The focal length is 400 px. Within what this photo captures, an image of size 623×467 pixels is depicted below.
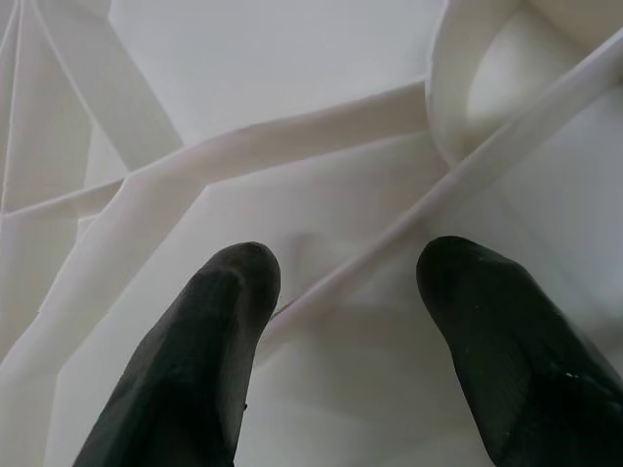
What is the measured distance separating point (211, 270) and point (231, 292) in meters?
0.010

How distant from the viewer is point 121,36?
18.0 centimetres

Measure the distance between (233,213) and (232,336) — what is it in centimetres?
8.0

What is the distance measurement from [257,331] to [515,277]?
5.1cm

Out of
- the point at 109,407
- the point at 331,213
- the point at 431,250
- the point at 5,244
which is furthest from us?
the point at 5,244

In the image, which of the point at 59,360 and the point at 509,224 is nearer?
the point at 509,224

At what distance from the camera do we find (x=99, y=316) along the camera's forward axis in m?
0.164

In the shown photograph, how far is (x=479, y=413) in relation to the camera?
0.241 feet

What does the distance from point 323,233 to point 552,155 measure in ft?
0.209

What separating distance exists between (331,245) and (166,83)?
4.06 inches

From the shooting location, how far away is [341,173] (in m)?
0.121

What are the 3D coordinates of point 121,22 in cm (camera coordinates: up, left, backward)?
(9.6, 8.6, -18.0)

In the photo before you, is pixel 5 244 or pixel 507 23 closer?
pixel 507 23

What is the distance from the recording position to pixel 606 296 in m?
0.092

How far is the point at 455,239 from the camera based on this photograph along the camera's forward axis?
9.1 cm

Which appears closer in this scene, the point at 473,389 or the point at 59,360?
the point at 473,389

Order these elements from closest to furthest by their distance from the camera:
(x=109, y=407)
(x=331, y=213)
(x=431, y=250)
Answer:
(x=109, y=407) → (x=431, y=250) → (x=331, y=213)

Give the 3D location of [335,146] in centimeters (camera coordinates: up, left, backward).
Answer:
(2.6, -0.7, -12.2)

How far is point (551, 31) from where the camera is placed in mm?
98

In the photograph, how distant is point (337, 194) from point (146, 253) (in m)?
0.081

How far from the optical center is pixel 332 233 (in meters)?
0.120

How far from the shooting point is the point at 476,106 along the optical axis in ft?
0.343

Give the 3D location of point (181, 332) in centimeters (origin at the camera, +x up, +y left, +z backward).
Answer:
(-1.5, 2.0, -6.3)
